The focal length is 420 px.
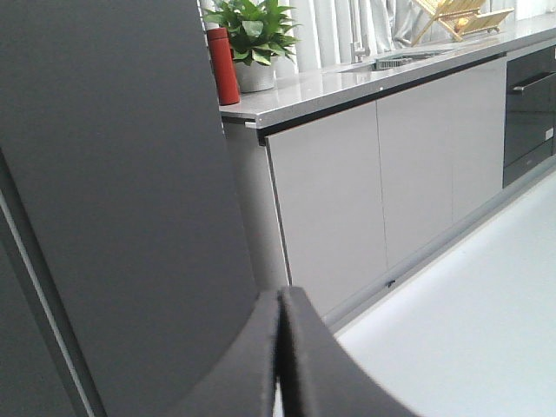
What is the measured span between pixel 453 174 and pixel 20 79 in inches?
74.88

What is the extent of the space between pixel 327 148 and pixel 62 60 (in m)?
0.96

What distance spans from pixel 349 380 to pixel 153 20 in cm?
78.5

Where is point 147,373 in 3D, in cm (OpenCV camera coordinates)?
(-27.1, 35.2, 86.4)

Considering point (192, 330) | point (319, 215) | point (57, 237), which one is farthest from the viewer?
point (319, 215)

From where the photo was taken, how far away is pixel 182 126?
813mm

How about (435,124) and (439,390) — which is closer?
(439,390)

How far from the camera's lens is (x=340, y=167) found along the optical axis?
60.90 inches

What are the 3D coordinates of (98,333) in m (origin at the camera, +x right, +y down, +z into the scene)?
(-0.338, 0.247, 0.792)

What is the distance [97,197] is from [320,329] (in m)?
0.73

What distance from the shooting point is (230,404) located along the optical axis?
0.06 metres

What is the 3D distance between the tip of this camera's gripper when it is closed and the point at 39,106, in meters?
0.68

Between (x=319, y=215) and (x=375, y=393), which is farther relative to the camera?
(x=319, y=215)

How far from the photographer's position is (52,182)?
27.22 inches

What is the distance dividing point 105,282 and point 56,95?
33.4 cm

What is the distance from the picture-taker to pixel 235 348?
0.273 ft

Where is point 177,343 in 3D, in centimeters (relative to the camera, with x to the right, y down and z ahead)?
(-21.7, 30.1, 89.3)

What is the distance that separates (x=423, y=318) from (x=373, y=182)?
1.825 ft

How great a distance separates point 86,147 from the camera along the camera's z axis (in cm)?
71.2

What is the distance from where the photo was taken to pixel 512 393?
109.7 cm

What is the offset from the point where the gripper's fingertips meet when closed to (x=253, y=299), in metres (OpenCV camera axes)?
(-0.068, 0.205, 0.890)

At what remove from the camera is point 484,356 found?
121.5 centimetres

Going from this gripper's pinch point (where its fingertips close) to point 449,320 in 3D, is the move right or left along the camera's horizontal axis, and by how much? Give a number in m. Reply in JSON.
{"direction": "right", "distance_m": 0.536}

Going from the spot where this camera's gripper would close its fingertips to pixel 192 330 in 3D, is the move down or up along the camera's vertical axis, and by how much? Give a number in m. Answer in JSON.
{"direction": "down", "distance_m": 0.247}

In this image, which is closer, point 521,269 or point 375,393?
point 375,393

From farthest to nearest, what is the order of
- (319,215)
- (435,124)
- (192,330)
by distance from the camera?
(435,124)
(319,215)
(192,330)

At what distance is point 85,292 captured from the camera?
0.76 metres
